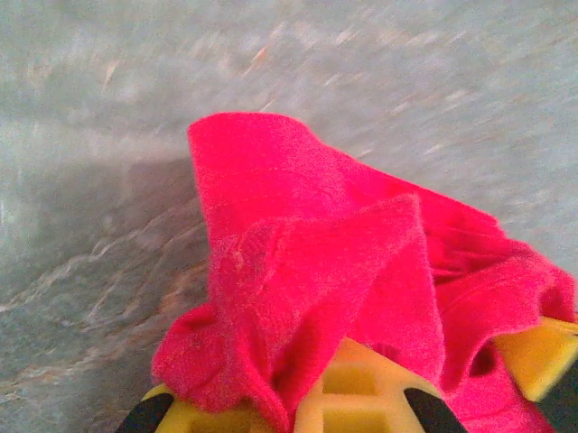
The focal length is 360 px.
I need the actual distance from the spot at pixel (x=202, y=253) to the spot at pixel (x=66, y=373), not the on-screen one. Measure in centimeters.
7.0 centimeters.
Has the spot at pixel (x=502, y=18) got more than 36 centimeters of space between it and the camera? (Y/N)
N.
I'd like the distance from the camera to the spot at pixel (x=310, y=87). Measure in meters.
0.184 meters.
